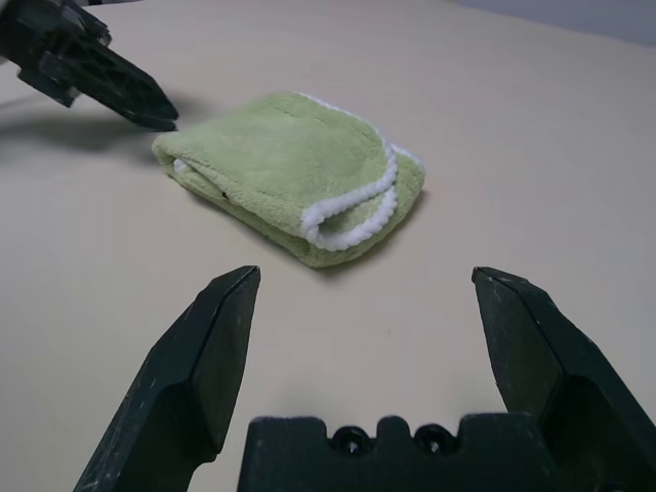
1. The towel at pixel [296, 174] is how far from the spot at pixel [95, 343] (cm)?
approx. 14.4 cm
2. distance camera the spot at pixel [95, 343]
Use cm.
approx. 19.2 cm
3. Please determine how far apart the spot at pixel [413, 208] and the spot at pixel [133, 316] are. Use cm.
approx. 20.2 cm
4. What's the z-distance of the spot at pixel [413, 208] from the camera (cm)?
approx. 30.4 cm
